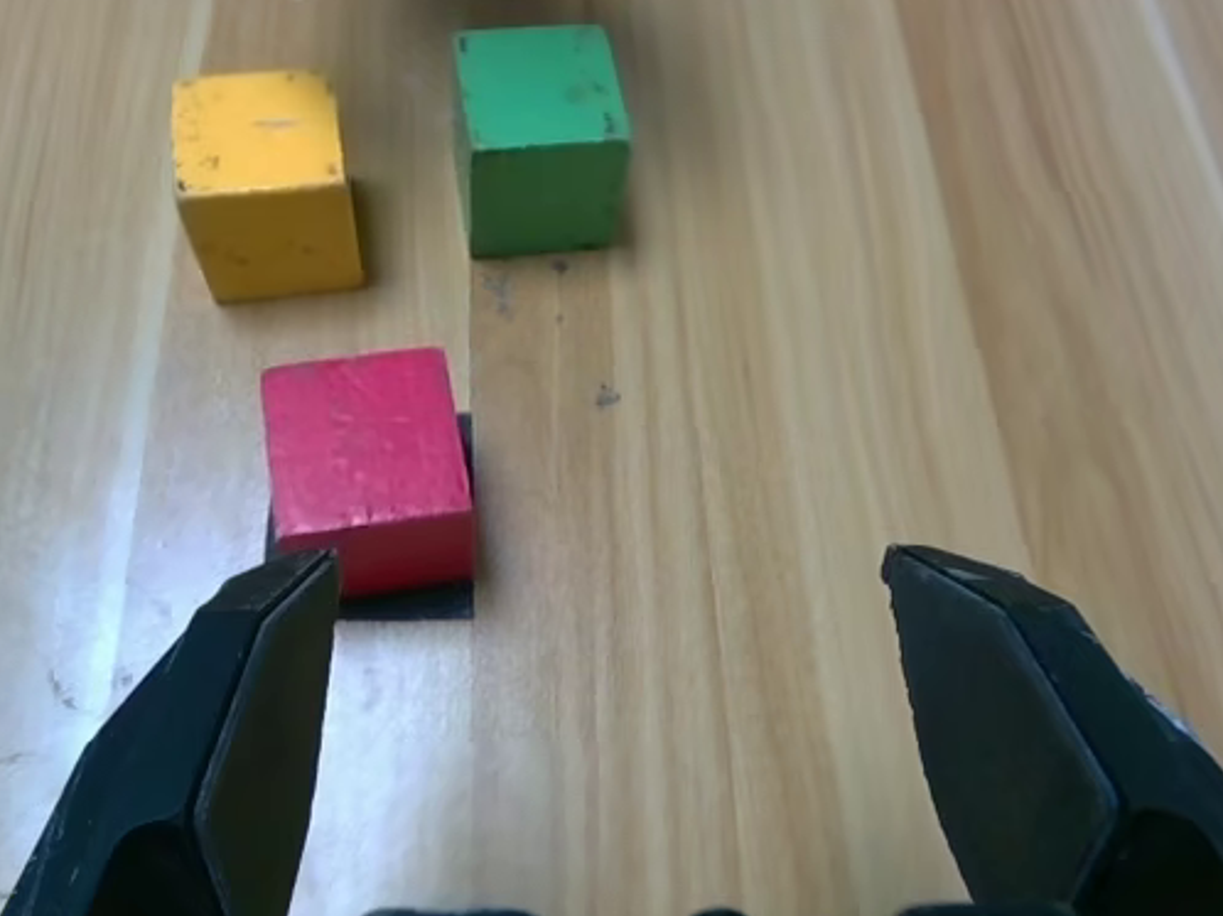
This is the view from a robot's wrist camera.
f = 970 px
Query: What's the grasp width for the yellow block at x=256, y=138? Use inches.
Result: 1.5 in.
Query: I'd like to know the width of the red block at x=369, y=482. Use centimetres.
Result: 3.8 cm.
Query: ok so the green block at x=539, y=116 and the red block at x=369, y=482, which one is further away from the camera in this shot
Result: The green block.
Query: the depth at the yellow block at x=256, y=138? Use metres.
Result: 0.229 m.
